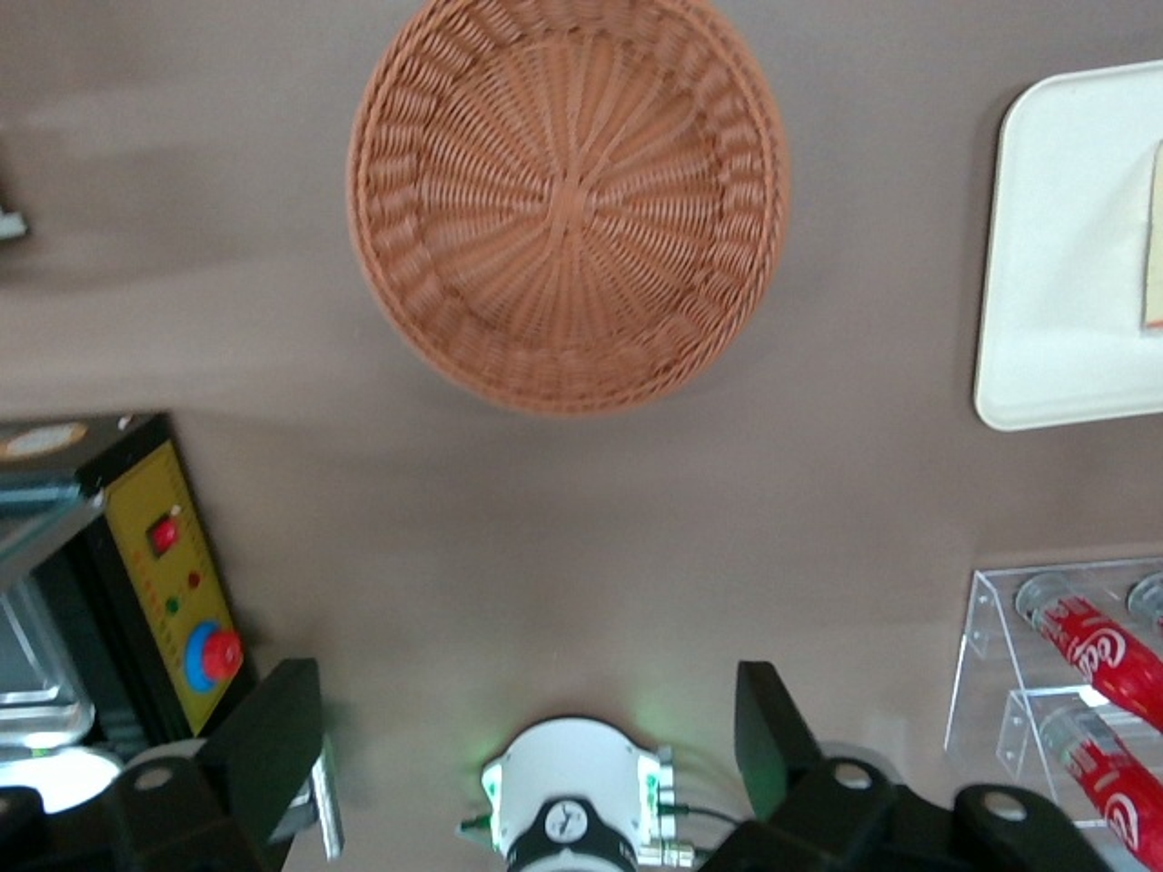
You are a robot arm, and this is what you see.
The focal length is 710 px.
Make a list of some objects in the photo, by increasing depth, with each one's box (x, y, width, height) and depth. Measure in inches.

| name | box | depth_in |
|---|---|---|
| round wicker basket | [349, 0, 440, 414] | 19.9 |
| black and yellow machine | [0, 414, 256, 345] | 20.6 |
| red soda bottle | [1039, 701, 124, 171] | 21.0 |
| white tray | [976, 62, 187, 369] | 22.2 |
| red soda bottle | [1016, 572, 147, 158] | 22.3 |
| clear acrylic rack | [945, 558, 218, 310] | 27.8 |

